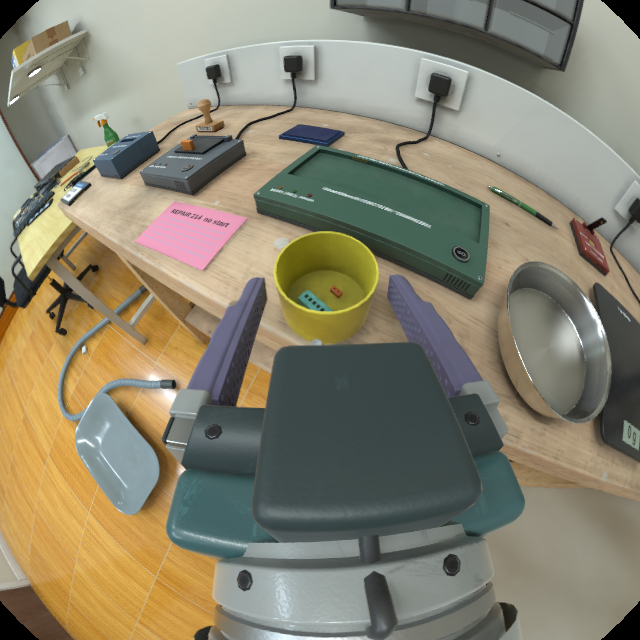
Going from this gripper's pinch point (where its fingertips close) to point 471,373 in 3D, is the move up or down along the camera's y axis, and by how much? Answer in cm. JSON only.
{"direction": "down", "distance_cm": 4.2}

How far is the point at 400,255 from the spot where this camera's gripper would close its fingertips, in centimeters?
8.1

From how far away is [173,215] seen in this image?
25.9 cm

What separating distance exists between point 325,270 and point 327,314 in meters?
0.079

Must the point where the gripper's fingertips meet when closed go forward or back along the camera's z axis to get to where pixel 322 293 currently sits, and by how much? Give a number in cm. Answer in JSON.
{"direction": "forward", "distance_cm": 3.7}

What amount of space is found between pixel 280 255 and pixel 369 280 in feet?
0.217

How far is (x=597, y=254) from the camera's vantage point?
227 millimetres

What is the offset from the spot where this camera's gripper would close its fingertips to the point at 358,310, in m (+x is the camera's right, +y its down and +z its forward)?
(0.018, 0.016, -0.013)

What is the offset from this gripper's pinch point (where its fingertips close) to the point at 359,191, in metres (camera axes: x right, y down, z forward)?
(0.035, -0.109, 0.071)

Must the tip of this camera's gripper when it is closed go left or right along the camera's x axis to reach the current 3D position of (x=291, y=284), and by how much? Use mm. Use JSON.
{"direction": "left", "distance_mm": 28}

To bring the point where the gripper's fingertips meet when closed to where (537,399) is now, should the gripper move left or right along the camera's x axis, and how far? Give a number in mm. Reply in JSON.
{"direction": "right", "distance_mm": 150}

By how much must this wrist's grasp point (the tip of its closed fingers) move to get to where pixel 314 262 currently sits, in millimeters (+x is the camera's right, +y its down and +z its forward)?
(-10, -25, 37)

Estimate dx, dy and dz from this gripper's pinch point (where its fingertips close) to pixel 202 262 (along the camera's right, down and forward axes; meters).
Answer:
(-0.116, -0.033, 0.055)

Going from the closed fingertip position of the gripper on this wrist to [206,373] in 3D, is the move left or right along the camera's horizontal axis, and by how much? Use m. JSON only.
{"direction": "left", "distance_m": 0.047}

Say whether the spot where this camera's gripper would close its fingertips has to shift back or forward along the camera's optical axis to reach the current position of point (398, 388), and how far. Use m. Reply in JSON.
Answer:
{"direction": "back", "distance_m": 0.127}

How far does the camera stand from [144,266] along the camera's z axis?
0.837ft

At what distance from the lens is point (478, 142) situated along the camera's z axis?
333 mm

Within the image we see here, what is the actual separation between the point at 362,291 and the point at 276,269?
0.251 feet

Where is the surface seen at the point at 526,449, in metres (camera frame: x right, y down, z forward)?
(0.167, 0.105, 0.142)

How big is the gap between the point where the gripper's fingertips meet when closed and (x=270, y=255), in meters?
0.086
